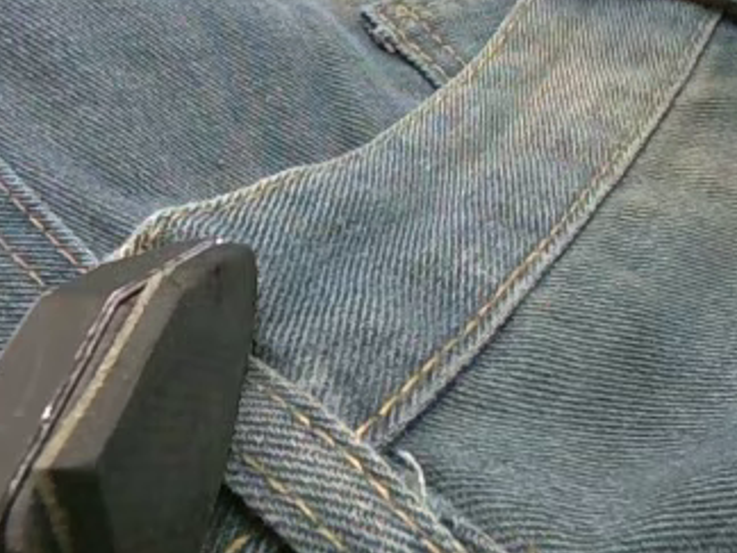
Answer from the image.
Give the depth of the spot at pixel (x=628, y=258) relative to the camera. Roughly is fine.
It's roughly 5 in from the lens.
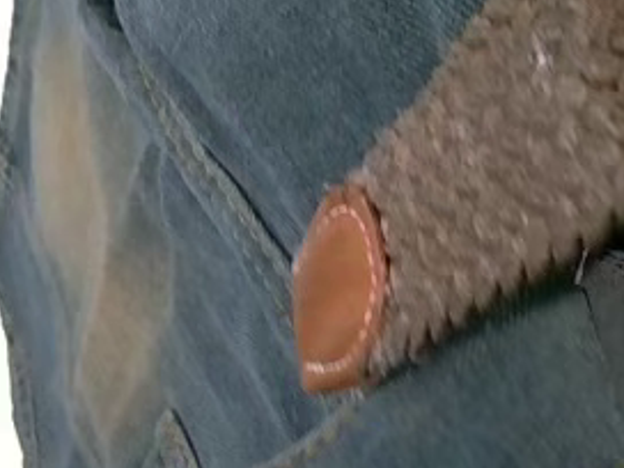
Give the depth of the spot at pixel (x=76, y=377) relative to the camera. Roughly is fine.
It's roughly 13 in from the lens.
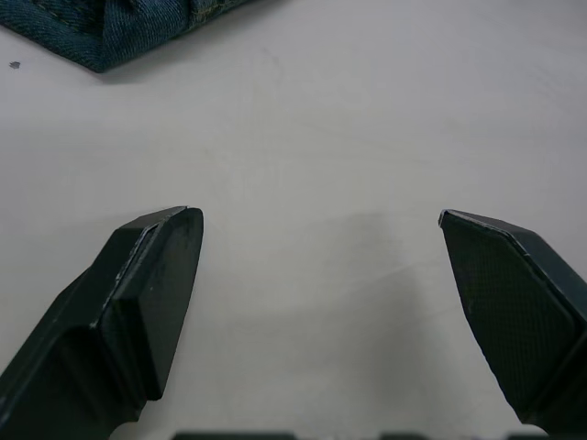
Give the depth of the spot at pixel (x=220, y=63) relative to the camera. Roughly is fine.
It's roughly 6 in from the lens.
